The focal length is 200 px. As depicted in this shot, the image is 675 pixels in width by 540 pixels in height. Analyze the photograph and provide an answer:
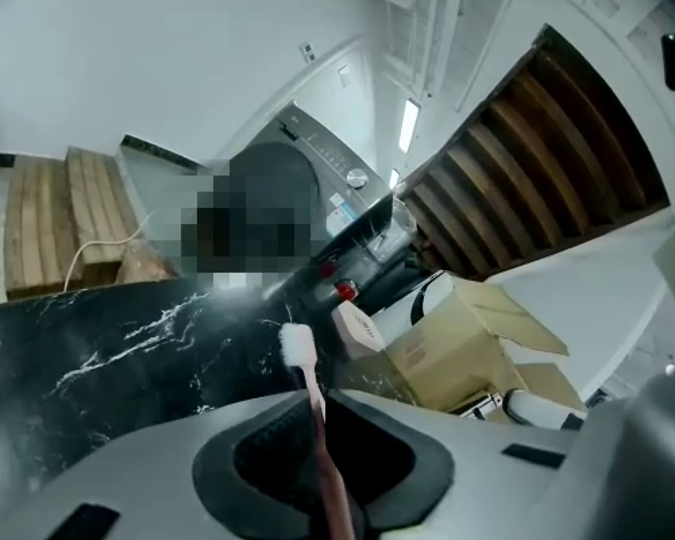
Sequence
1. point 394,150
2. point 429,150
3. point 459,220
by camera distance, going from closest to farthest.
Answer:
1. point 459,220
2. point 429,150
3. point 394,150

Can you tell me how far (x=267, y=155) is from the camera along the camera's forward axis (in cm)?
68.1

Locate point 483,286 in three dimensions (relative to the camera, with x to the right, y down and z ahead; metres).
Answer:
(0.658, 0.063, 0.823)

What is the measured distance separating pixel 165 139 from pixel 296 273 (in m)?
1.765

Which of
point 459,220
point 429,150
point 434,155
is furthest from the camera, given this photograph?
point 429,150

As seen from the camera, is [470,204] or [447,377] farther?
[470,204]

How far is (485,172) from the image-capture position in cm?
151.1

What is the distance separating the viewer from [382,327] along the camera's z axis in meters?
1.381

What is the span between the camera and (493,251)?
1747 mm

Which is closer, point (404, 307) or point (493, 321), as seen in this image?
point (493, 321)

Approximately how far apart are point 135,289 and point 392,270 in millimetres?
2264

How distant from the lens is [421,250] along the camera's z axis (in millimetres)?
2304

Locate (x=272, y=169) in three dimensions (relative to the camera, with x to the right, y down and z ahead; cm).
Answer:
(-22.6, -36.5, 67.5)

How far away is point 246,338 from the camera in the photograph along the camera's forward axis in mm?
141

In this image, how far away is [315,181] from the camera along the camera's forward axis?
641mm

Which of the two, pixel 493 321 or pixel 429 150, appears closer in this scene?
pixel 493 321

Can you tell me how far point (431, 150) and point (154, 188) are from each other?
11.087 feet

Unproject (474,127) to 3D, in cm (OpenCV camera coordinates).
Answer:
(108.9, -113.3, 131.1)

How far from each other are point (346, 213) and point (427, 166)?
1646 millimetres

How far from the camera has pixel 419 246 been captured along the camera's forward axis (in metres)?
2.306

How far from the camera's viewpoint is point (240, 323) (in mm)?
148

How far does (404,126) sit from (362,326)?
3.145 m

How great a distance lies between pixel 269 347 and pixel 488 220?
88.01 inches
